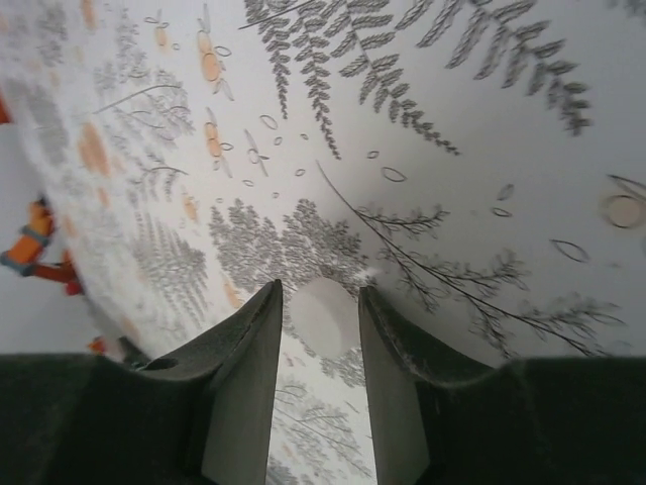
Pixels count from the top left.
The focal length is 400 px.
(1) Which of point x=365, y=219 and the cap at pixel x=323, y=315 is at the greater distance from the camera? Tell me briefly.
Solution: That would be the cap at pixel x=323, y=315.
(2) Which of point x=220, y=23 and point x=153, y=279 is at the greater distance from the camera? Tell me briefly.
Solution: That would be point x=153, y=279.
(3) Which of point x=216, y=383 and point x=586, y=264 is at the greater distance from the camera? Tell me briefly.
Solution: That would be point x=586, y=264.
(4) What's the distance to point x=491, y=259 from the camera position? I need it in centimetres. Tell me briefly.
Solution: Estimated at 10.8 centimetres.
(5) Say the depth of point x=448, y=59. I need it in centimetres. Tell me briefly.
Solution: Estimated at 9.6 centimetres.
